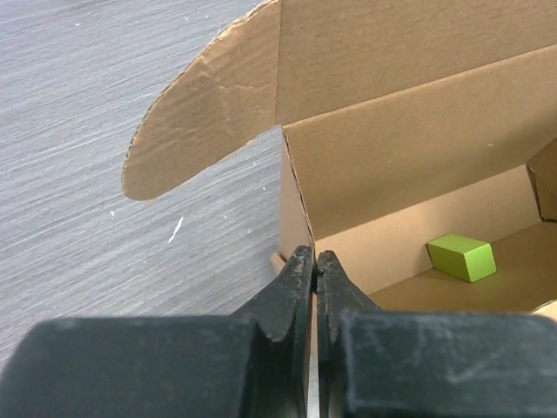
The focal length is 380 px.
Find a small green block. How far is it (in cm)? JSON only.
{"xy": [460, 254], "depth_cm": 28.1}
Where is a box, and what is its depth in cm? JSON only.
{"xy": [480, 117], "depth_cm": 21.5}
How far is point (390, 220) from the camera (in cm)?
32.6
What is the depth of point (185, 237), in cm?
31.6
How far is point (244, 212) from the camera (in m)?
0.330
